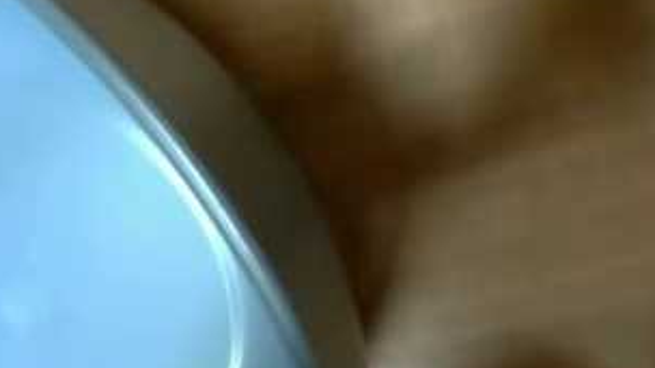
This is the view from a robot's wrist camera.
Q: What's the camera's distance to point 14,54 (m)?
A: Roughly 0.124 m.
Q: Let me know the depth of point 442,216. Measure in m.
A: Roughly 0.124 m.
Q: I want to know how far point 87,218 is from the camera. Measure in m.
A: Roughly 0.132 m.
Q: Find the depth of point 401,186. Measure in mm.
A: Roughly 124 mm.
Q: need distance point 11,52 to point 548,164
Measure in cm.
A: Roughly 9.5 cm.
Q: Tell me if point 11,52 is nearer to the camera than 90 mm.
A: No.
